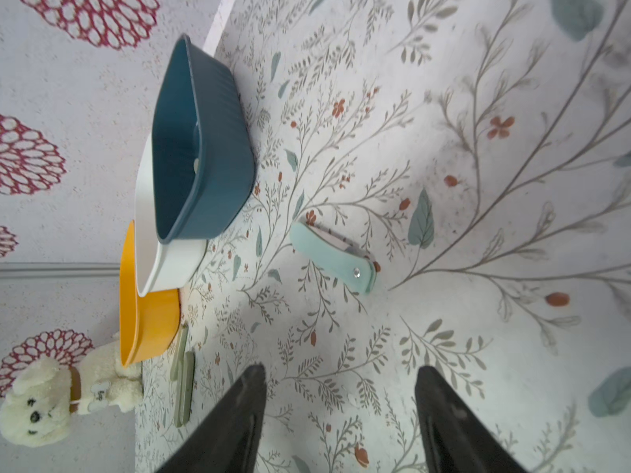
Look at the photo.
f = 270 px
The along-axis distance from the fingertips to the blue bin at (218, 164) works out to 21 centimeters.
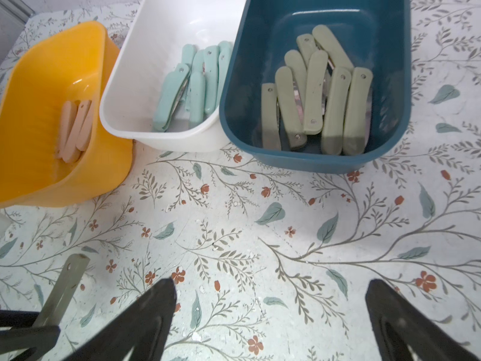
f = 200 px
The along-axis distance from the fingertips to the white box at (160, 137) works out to 14 centimeters.
